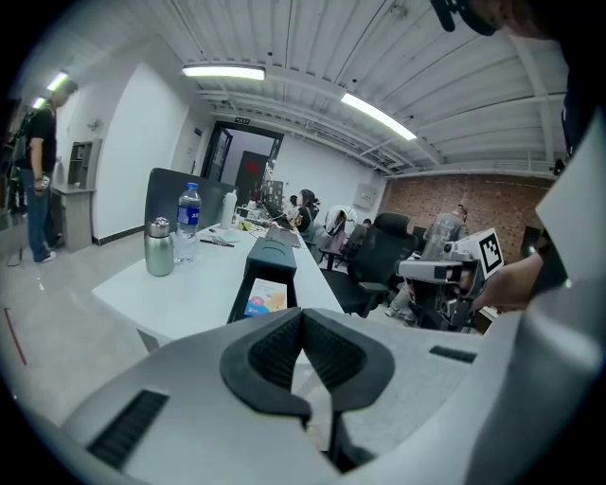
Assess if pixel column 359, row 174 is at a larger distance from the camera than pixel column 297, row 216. Yep
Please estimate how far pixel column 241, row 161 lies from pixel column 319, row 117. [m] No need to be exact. 2.3 m
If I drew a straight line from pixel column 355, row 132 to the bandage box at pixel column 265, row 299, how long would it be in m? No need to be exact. 3.4 m
